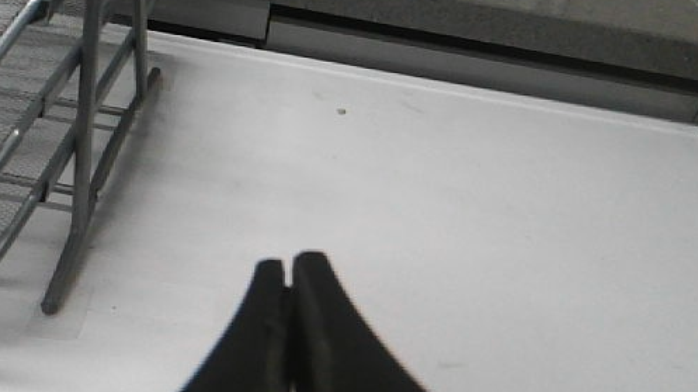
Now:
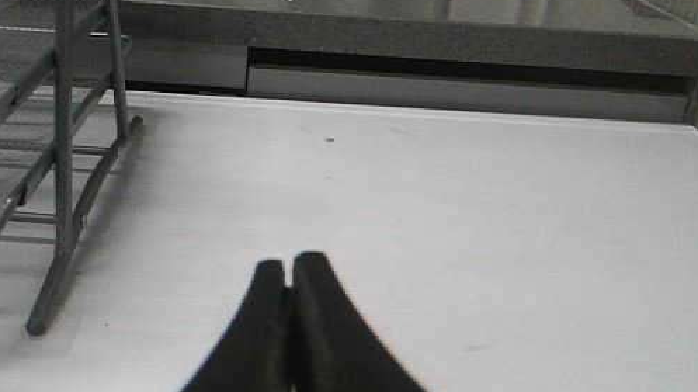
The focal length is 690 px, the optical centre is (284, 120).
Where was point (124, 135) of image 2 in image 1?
[142, 93]
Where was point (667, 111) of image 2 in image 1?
[680, 110]
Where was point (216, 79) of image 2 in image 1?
[237, 29]
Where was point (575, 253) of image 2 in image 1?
[558, 268]
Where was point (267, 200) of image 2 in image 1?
[274, 179]
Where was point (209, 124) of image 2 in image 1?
[226, 81]
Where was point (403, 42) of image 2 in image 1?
[428, 16]
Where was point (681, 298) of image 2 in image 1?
[649, 328]
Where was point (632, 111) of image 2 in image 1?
[645, 106]
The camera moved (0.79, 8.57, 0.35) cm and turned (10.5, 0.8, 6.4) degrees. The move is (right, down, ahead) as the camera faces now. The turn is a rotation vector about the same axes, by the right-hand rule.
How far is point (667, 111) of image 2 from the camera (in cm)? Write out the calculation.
In image 1: (680, 110)
Lens distortion: small
Corrected for the turn = (680, 110) rotated by (-10.5, -0.8, -6.4) degrees = (674, 193)
Parallax in y = 193 - 111 = 82 px
Pixels from centre = 193 - 120 = 73 px
Depth = (focal length * move down - pixels from centre * move ahead) / parallax = (690 * 8.57 - 73 * 0.35) / 82 = (5913.3 - 25.55) / 82 = 5887.75 / 82 = 71.8 cm
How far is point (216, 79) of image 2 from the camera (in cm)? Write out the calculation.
In image 1: (237, 29)
Lens distortion: small
Corrected for the turn = (237, 29) rotated by (-10.5, -0.8, -6.4) degrees = (225, 162)
Parallax in y = 162 - 79 = 83 px
Pixels from centre = 162 - 120 = 42 px
Depth = (focal length * move down - pixels from centre * move ahead) / parallax = (690 * 8.57 - 42 * 0.35) / 83 = (5913.3 - 14.7) / 83 = 5898.6 / 83 = 71.1 cm
